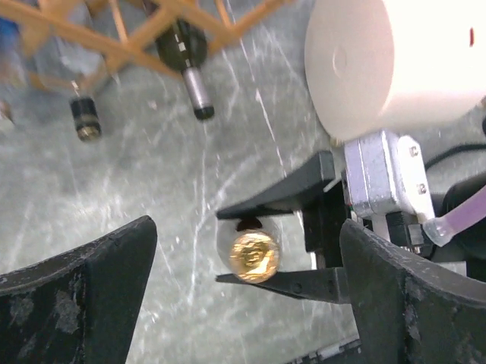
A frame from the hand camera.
### Which way should I jog the tool to line it up with the wine bottle located at (x=182, y=45), left or right? Answer in JSON.
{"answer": "left"}

### The distance from the gripper fingertips to the wine rack located at (x=41, y=20) is what in metres? Roughly is fine. Answer in JSON.
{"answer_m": 0.36}

### How much farther forward along the gripper's axis is the wine bottle located at (x=182, y=45) than the fingertips in metres? Roughly is fine. Answer in JSON.
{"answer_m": 0.36}

